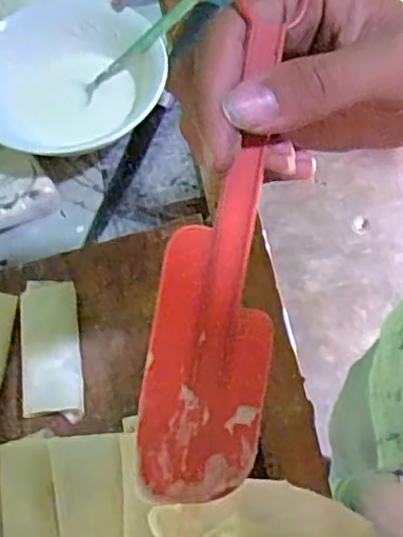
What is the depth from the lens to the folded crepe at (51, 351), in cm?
45.5
